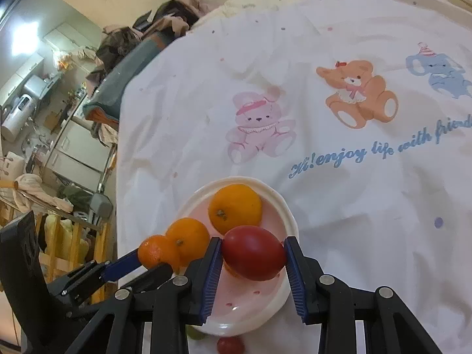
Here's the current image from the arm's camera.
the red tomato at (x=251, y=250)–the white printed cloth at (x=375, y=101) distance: 24.1 cm
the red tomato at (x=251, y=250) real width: 3.7 cm
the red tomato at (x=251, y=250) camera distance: 10.4 cm
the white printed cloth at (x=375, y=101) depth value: 20.8 cm
